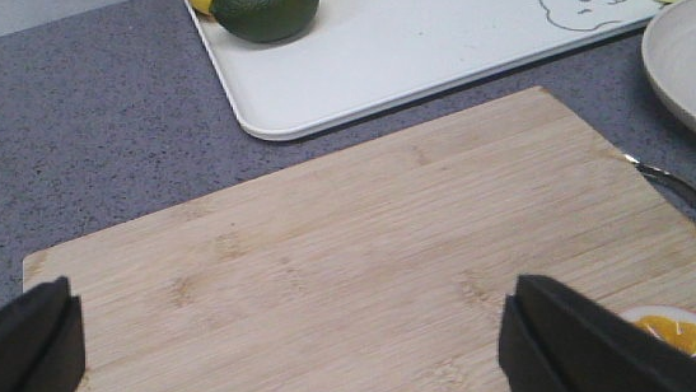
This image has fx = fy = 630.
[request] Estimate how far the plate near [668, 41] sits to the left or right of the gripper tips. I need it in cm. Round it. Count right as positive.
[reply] +26
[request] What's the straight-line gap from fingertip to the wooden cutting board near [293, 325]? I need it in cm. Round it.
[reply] 18
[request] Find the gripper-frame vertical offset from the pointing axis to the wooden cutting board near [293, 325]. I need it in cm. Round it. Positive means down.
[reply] +10
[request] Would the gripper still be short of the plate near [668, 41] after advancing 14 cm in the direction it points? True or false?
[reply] True.
